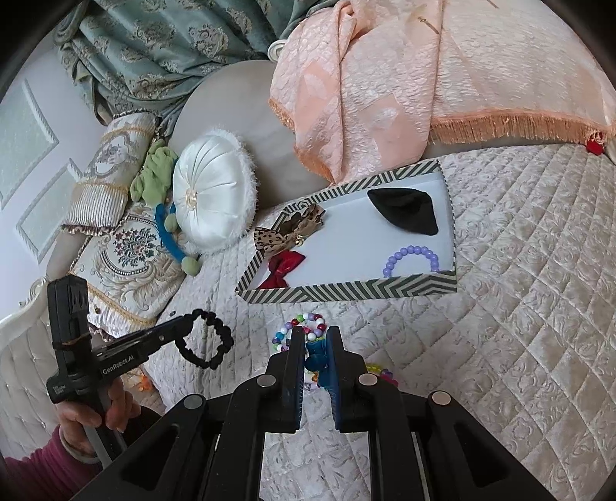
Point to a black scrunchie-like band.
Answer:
[206, 339]

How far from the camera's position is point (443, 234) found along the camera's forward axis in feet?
0.84

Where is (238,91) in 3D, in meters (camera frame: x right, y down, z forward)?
(-0.204, -0.515, 0.502)

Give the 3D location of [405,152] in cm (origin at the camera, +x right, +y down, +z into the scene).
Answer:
(18.2, -23.3, 38.6)

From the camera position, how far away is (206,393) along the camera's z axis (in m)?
0.31

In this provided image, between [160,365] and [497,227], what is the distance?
2.369ft

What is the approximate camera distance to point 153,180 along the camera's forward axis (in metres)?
0.75

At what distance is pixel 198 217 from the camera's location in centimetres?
63.6

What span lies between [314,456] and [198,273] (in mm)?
660

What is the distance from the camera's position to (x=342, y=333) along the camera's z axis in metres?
0.25

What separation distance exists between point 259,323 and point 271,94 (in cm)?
52.5

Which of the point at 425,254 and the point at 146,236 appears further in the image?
the point at 146,236

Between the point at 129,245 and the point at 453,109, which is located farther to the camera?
the point at 129,245

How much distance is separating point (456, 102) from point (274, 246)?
42.2 centimetres

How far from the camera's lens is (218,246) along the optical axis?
0.66 meters

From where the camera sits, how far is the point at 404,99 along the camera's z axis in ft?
1.01

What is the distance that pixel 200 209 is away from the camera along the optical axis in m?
0.63

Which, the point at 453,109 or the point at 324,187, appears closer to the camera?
the point at 453,109
